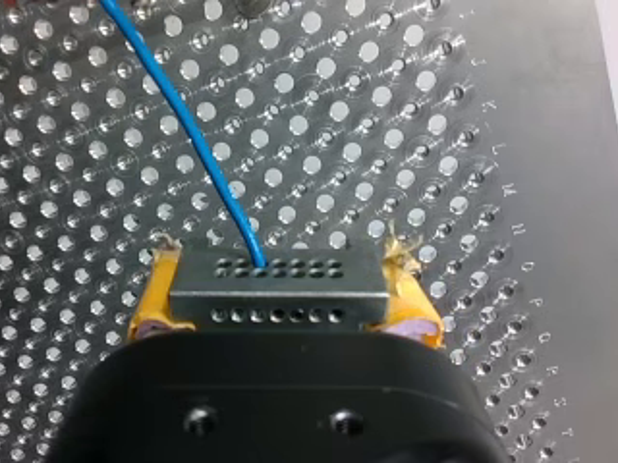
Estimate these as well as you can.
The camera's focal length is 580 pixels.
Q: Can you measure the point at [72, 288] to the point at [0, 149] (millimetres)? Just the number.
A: 82
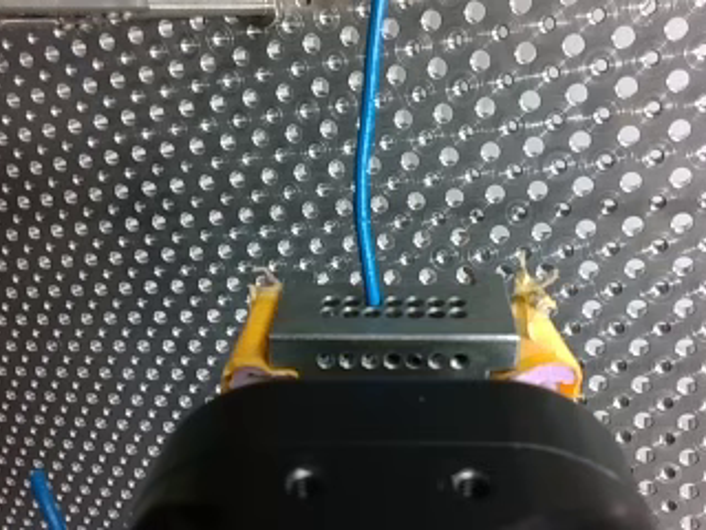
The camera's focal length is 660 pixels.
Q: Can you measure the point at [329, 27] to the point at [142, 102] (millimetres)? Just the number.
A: 120
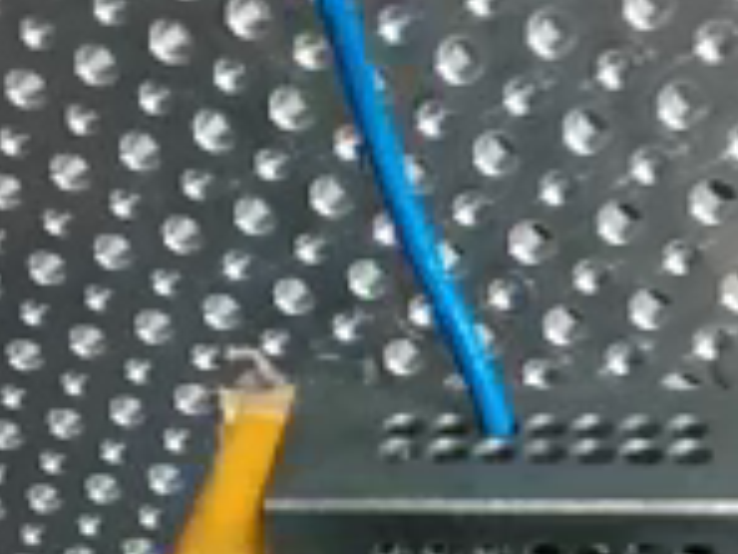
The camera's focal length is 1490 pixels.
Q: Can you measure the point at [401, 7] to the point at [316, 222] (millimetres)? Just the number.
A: 53
